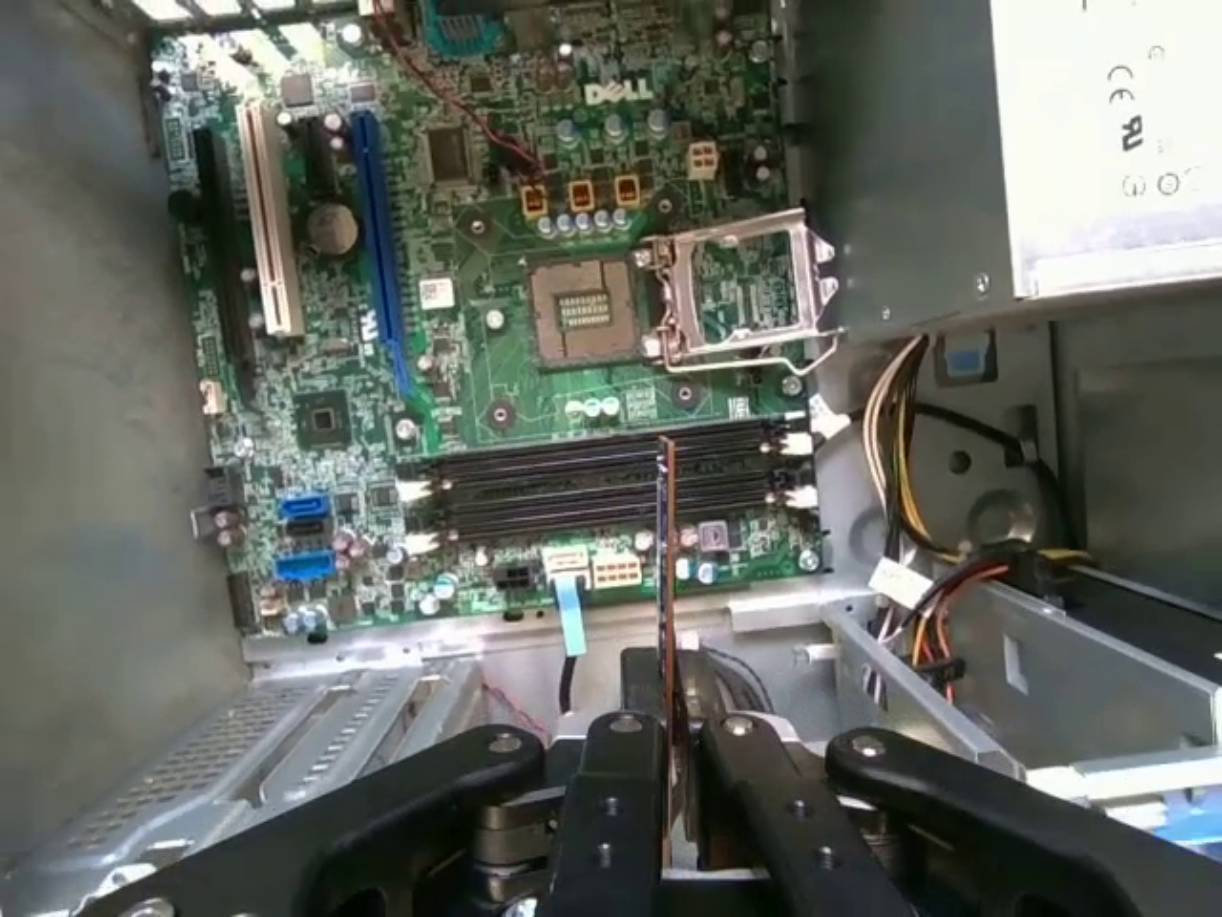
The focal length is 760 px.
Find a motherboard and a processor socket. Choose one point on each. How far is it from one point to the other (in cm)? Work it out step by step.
Motherboard: pixel (480, 287), depth ≈ 29.9 cm
Processor socket: pixel (583, 312), depth ≈ 29.9 cm
Offset in the image plane ≈ 4.2 cm
Depth offset = 29.9 - 29.9 = 0.0 cm
Straight-line distance = sqrt(offset in the image plane^2 + depth offset^2) = sqrt(4.2^2 + 0.0^2) = 4.2 cm
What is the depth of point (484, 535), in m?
0.301
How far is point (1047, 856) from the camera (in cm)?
8.4
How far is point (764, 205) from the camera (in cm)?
29.8
